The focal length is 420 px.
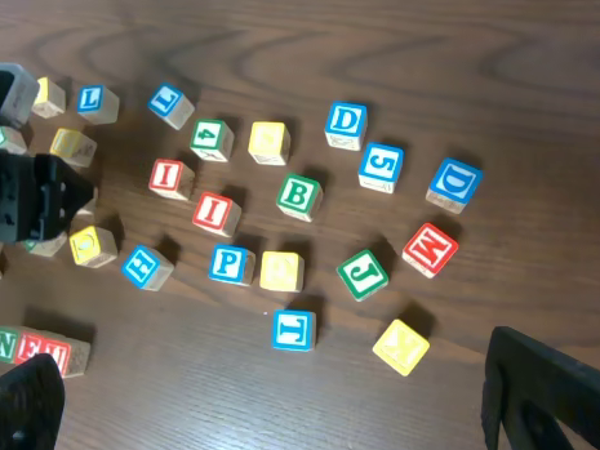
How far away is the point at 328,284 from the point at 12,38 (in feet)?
1.71

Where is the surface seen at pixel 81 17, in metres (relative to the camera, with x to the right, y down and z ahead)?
(-0.272, -0.260, 0.495)

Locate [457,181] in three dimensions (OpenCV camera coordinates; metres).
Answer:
(0.120, -0.034, 0.334)

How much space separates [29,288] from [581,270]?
0.51 meters

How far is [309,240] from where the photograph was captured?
14.84 inches

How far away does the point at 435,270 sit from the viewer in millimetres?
323

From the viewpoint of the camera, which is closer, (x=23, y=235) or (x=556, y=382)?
(x=556, y=382)

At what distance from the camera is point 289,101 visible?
1.355ft

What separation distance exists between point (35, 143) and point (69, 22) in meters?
0.17

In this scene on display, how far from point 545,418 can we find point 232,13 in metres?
0.47

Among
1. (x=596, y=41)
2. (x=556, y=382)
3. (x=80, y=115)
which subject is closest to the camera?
(x=556, y=382)

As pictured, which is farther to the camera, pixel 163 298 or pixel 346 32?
pixel 346 32

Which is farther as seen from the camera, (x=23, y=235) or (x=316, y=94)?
(x=316, y=94)

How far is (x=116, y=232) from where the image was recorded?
1.366 feet

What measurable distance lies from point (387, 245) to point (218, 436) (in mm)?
218

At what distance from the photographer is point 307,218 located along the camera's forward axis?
1.213 feet

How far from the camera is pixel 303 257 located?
37.5 cm

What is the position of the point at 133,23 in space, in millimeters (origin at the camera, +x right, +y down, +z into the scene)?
(-197, -239, 476)

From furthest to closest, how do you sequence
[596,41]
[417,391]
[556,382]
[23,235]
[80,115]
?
1. [80,115]
2. [596,41]
3. [417,391]
4. [23,235]
5. [556,382]

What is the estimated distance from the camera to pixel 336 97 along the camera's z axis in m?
0.40

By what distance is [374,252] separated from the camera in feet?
1.20

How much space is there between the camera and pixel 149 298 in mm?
393

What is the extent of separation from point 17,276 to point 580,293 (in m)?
0.52
